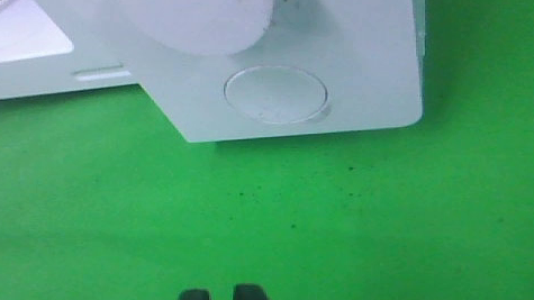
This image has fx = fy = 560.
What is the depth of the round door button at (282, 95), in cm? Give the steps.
Real span: about 3.3 cm
Endpoints: (224, 95), (326, 95)
Apparent span = 326 - 224 = 102 px
Depth = focal length * real span / apparent span = 560 * 3.3 / 102 = 18.1 cm
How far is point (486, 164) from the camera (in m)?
0.210
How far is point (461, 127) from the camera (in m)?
0.219
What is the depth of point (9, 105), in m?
0.303
